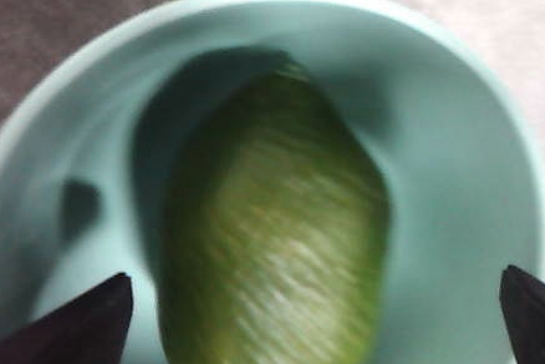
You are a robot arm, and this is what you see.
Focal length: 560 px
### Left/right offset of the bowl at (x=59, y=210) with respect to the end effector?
0.062 m to the left

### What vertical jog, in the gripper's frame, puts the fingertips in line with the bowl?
0.011 m up

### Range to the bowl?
0.133 m

